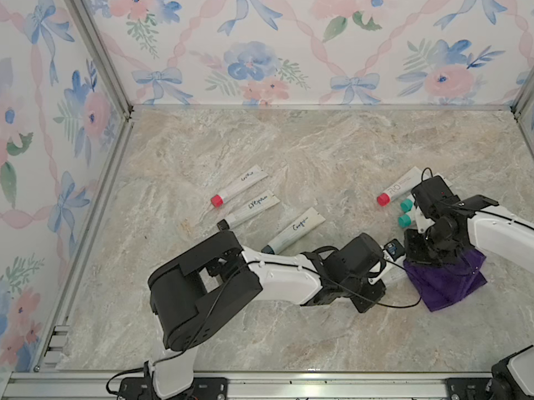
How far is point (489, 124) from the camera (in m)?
1.199
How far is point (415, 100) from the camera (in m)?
1.256
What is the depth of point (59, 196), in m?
0.939
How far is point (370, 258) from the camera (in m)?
0.712
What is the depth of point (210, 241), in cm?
52.3
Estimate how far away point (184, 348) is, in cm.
50.2
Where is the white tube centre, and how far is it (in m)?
(311, 220), 0.989 m
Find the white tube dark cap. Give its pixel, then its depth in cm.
(261, 203), 101.3 cm
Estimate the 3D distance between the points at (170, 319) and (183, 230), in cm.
50.0
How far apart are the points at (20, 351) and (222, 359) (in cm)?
39.7
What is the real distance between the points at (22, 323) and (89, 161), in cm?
41.4
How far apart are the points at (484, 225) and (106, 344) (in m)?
0.744
